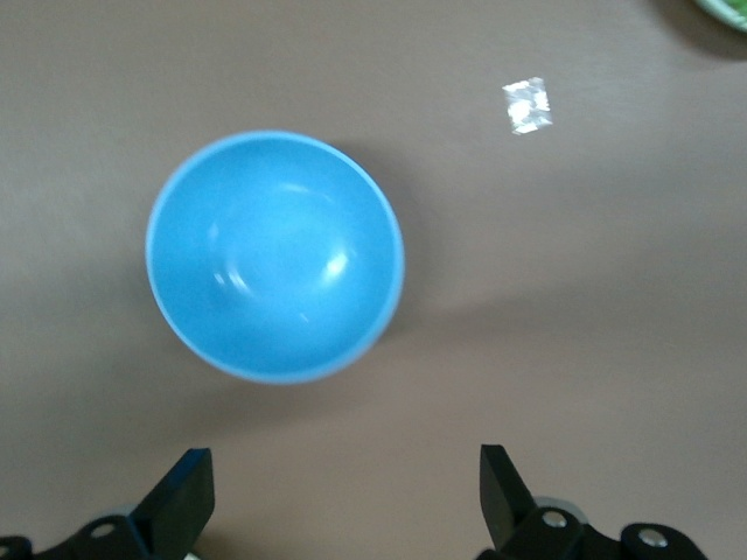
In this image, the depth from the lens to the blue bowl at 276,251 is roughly 28.4 centimetres.
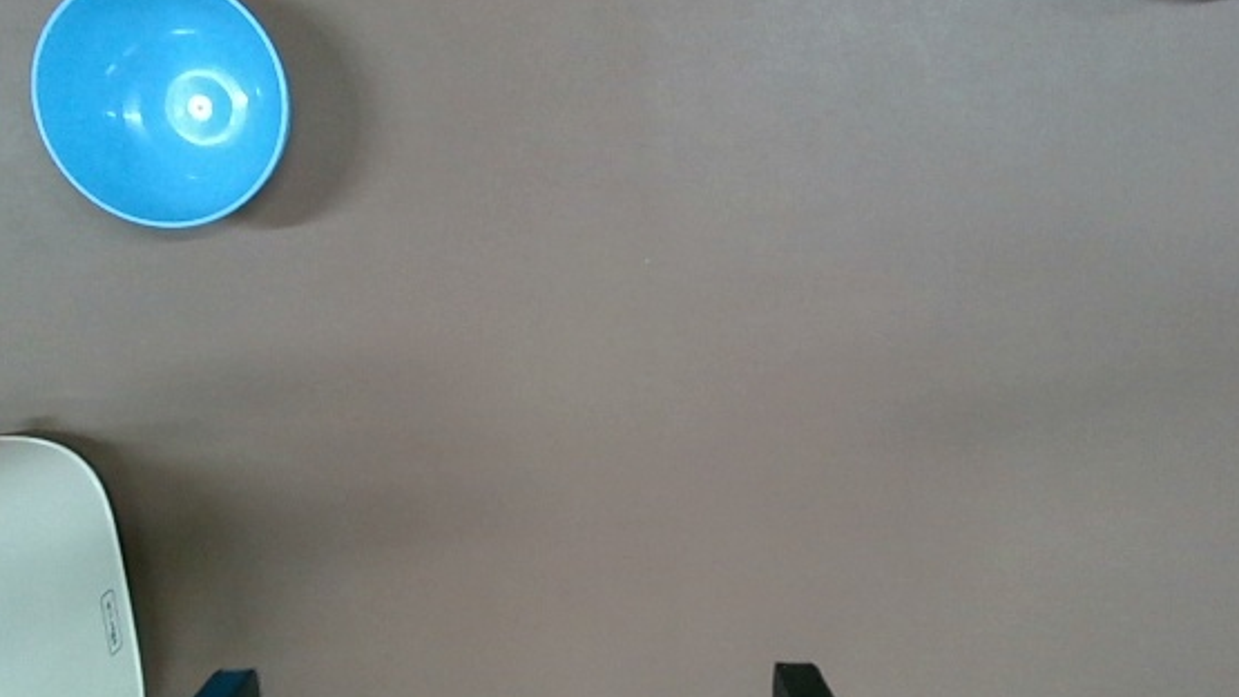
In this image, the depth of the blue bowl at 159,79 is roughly 49.6 centimetres.
